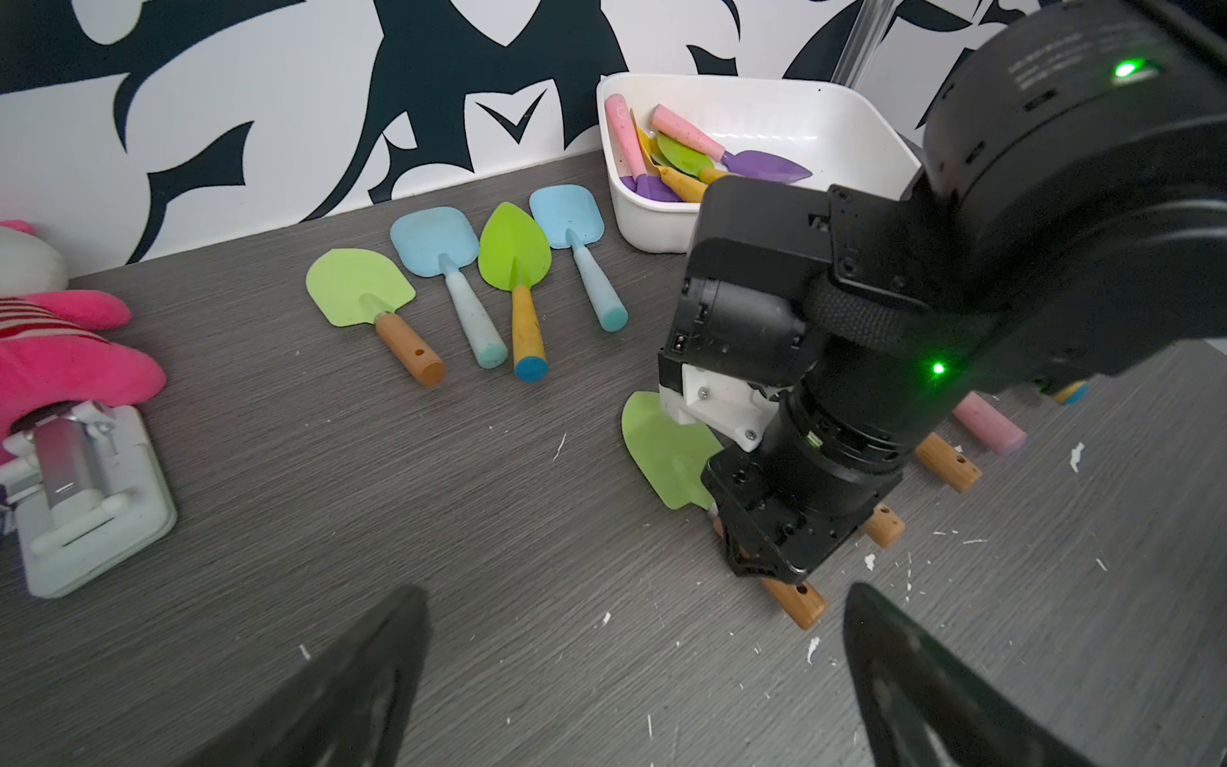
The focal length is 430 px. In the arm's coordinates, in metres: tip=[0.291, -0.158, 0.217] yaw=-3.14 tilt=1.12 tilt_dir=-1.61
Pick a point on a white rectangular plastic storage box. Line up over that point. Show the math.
White rectangular plastic storage box: pixel (657, 220)
Where the gripper would land: (597, 678)
Error right in the image: about 0.042 m
Error up in the image: about 0.332 m
Image right, in the arm's axes = (cos(yaw), sin(yaw)) = (cos(-3.14), sin(-3.14)) = (-1.000, -0.002)
Image up, in the arm's axes = (-sin(yaw), cos(yaw)) = (0.002, -1.000)
Move = error right * image right + error up * image up = 0.042 * (-1.000, -0.002) + 0.332 * (0.002, -1.000) = (-0.041, -0.332) m
Goal = tip + move = (0.291, -0.158) + (-0.041, -0.332) = (0.250, -0.490) m
Length of the move = sqrt((-0.041)^2 + (-0.332)^2) = 0.335 m
Lined up before the move (within 0.02 m)? 0.335 >= 0.02, so no
